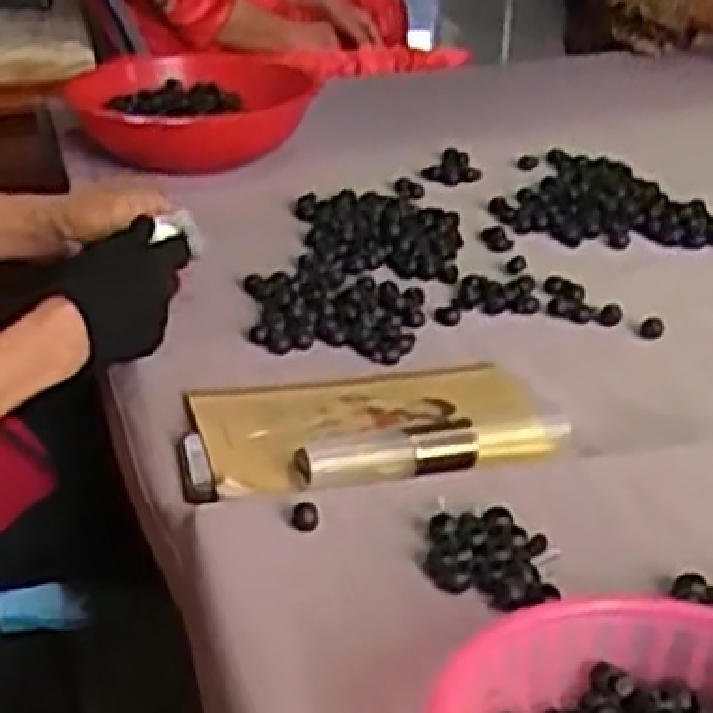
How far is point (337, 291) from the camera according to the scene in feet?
3.062

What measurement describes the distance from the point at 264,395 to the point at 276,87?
1.858 ft

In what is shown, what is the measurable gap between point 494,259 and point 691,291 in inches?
5.94

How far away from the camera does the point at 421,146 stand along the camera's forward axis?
1.275 meters

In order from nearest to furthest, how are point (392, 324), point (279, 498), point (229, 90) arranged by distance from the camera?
1. point (279, 498)
2. point (392, 324)
3. point (229, 90)

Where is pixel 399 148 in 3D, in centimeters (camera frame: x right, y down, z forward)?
(4.1, -20.7, 128.2)

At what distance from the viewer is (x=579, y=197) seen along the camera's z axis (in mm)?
1105

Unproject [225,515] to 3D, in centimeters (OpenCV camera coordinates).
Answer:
(-7.0, 8.5, 65.4)

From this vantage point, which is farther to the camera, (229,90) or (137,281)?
(229,90)

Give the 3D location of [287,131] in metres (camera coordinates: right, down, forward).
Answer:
(-0.068, -0.213, 1.209)

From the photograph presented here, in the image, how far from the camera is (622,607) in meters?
0.515

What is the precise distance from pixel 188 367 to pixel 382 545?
0.270 meters

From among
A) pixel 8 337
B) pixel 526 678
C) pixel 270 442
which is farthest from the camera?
pixel 8 337

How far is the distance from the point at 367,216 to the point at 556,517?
472mm

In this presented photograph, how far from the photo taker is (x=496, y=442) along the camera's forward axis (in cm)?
70.8

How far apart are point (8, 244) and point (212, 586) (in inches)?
18.57

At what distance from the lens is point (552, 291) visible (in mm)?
951

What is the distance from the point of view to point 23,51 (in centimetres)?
179.4

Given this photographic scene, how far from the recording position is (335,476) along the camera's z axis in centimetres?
68.0

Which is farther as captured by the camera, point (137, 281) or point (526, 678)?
point (137, 281)

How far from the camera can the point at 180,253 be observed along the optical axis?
0.884 metres

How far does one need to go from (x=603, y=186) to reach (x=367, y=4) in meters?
1.165

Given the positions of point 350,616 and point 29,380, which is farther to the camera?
point 29,380
